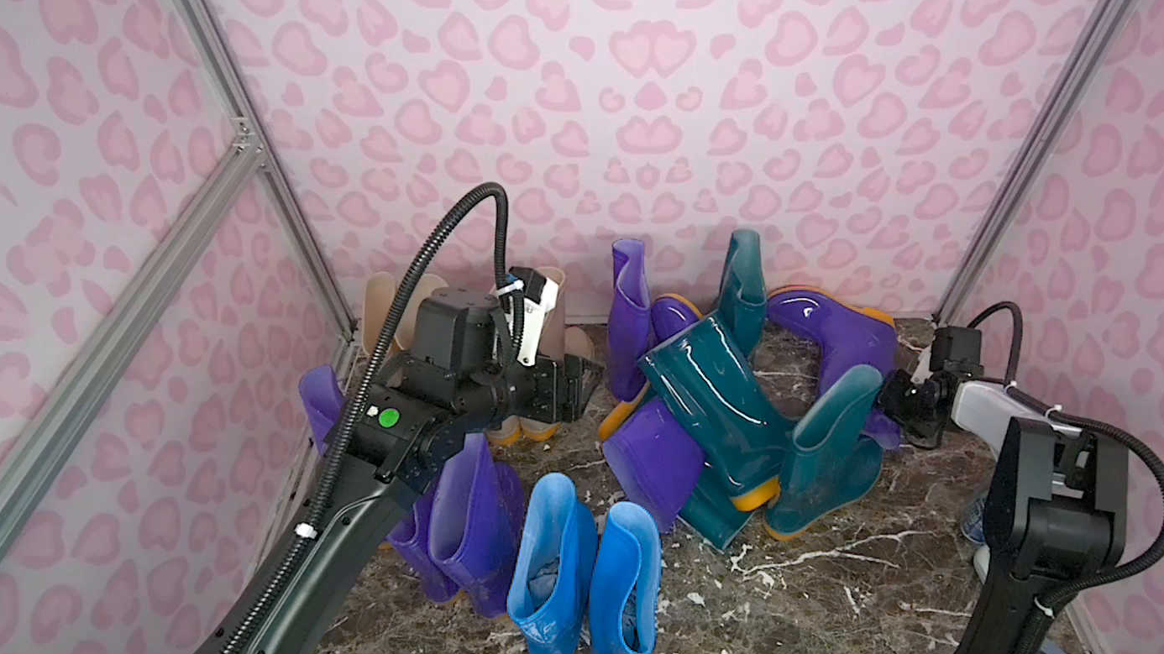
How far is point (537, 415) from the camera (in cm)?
61.9
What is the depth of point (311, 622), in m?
0.422
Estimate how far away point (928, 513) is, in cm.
96.7
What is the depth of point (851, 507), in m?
0.971
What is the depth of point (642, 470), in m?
0.883
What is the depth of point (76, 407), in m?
0.622
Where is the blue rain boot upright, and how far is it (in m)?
(553, 520), 0.768 m
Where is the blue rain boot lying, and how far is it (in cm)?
(630, 554), 65.8 cm
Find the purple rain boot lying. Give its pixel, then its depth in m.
(637, 325), 0.907 m
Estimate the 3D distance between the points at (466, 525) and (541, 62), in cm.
65.6
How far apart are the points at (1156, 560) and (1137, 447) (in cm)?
8.8
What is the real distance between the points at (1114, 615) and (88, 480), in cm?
129.8
